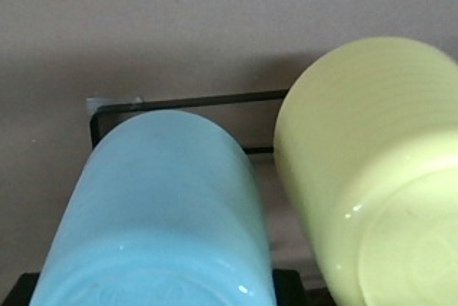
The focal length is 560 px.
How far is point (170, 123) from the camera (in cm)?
20.3
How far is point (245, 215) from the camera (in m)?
0.156
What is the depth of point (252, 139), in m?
0.281
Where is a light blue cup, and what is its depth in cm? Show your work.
Location: (151, 280)
Opposite edges: (43, 267), (270, 267)
Size in pixels = 270 - 43 = 227 px
True size ≈ 5.5 cm
Distance from the camera = focal length * true size / size in pixels = 560 * 5.5 / 227 = 13.6 cm
